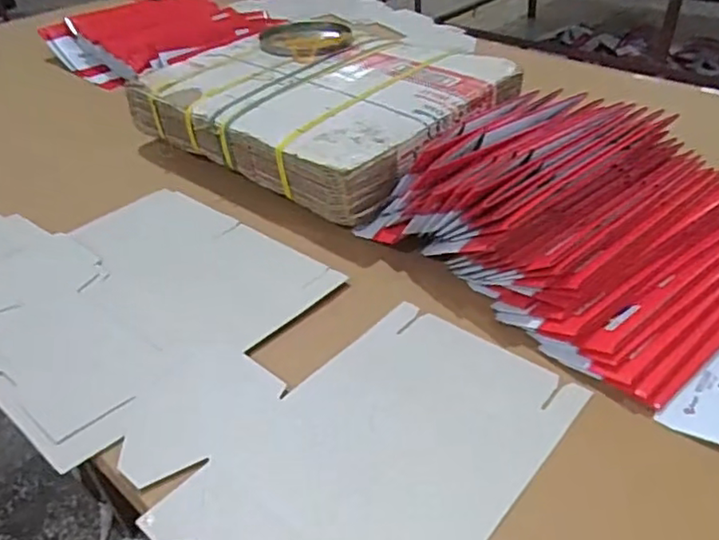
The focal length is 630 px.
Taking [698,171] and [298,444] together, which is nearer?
[298,444]

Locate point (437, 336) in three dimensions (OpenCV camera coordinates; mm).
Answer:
(86, 74, 694)

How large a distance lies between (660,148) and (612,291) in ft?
0.823

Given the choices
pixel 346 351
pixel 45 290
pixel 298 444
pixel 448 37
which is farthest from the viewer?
pixel 448 37

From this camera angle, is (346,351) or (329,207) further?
(329,207)

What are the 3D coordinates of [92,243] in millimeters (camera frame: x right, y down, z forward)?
(-367, -37, 861)

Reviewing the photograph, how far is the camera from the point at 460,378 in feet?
2.125

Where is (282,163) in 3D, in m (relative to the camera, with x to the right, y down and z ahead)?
(-0.104, -0.145, 0.855)

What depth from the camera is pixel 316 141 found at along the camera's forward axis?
0.836 metres

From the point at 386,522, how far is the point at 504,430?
0.143 meters

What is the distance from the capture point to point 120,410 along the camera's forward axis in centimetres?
61.3

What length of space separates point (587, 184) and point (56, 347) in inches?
24.83

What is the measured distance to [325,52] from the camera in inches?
42.45

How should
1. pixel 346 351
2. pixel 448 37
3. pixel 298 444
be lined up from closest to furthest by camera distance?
pixel 298 444, pixel 346 351, pixel 448 37

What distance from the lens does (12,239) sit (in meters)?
0.874

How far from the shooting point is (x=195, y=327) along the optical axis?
2.313 ft

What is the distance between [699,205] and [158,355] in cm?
66.0

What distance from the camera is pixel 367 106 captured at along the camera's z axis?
910 millimetres

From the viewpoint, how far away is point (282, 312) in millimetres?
733

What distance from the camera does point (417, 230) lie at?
751mm

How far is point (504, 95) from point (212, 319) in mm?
593

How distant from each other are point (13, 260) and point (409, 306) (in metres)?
0.532

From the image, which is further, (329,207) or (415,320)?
(329,207)
